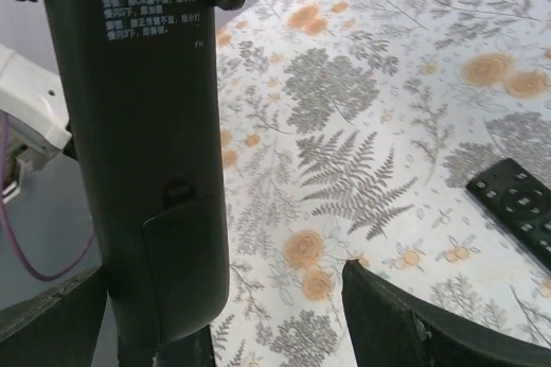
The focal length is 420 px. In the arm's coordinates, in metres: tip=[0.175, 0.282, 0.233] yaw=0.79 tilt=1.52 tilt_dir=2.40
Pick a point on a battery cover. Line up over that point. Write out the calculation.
Battery cover: at (187, 268)
Where the gripper would land: (224, 273)
Gap right in the picture ≈ -0.005 m
Gap up in the picture ≈ -0.004 m
Picture right, in the arm's axes = (cos(yaw), sin(yaw)) = (cos(0.79), sin(0.79)) = (0.704, 0.710)
Picture up, in the arm's axes = (-sin(yaw), cos(yaw)) = (-0.710, 0.704)
Move = gap right × picture right + gap up × picture up = -0.005 × (0.704, 0.710) + (-0.004) × (-0.710, 0.704) = (-0.001, -0.006) m
Goal = tip + move = (0.175, 0.282) + (-0.001, -0.006) = (0.174, 0.276) m
Length of the move = √((-0.001)² + (-0.006)²) = 0.006 m
Lined up already (within 0.02 m)? 0.006 < 0.02, so yes
